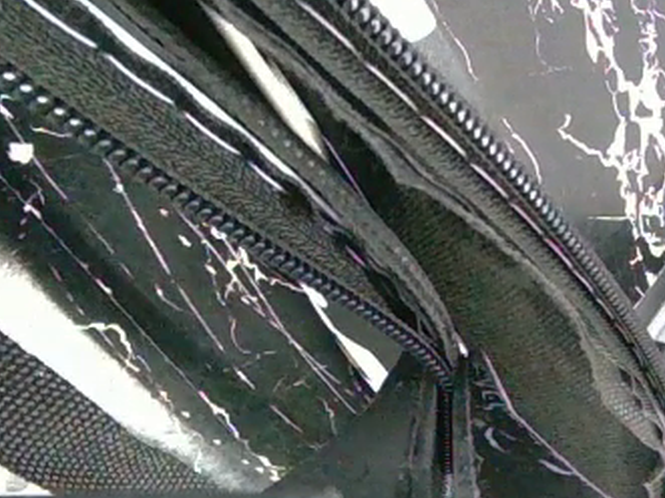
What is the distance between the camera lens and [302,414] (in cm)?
31.0

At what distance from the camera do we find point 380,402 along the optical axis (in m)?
0.109

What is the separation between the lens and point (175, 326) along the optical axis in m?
0.278

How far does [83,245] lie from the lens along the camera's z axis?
25.8 centimetres

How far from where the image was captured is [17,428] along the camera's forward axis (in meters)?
0.255

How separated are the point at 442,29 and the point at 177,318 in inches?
6.18

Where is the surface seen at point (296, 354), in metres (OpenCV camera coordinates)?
(-0.013, 0.040, 0.304)

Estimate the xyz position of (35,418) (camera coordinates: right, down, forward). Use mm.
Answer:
(-91, 53, 258)

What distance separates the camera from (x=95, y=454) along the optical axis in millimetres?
270

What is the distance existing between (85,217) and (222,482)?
10.9cm

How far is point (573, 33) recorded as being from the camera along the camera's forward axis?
14.37 inches

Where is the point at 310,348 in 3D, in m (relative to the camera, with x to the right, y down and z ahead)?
(-0.008, 0.038, 0.307)

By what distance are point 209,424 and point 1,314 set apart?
0.081m

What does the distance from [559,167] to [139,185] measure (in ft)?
0.667

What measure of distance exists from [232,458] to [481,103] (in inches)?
7.07

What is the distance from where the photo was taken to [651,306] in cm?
44.9

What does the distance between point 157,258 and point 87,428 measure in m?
0.060

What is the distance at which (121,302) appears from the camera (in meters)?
0.267
